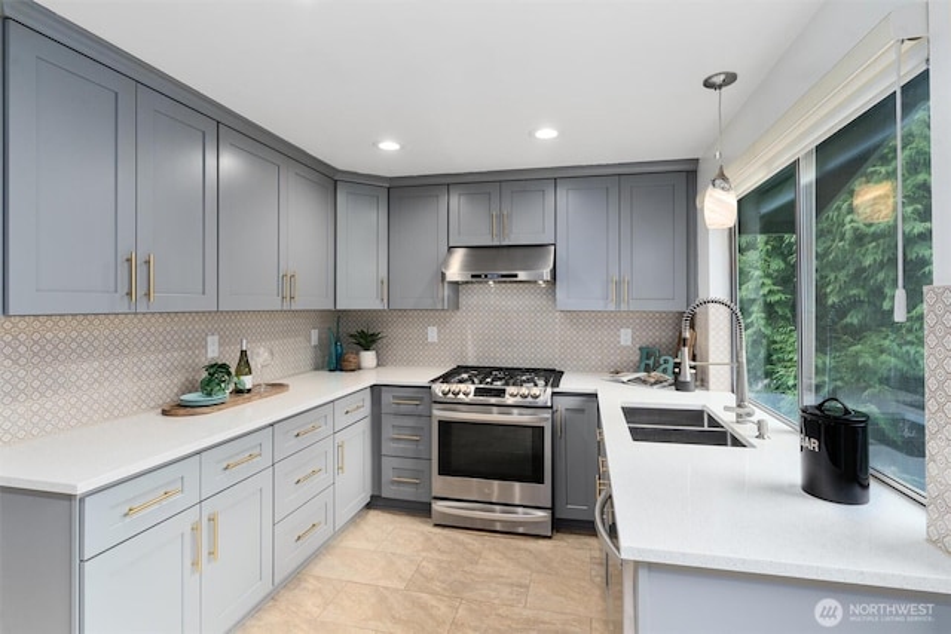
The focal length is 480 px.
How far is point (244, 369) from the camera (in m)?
2.60
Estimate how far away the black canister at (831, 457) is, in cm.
121.8
